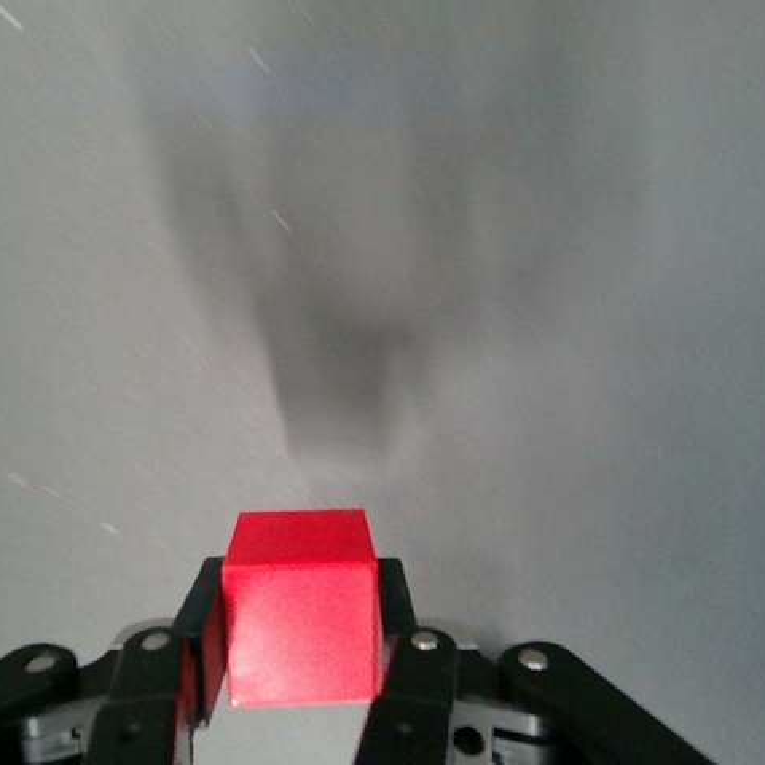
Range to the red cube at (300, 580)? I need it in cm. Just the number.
13.3

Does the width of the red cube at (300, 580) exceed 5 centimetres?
No

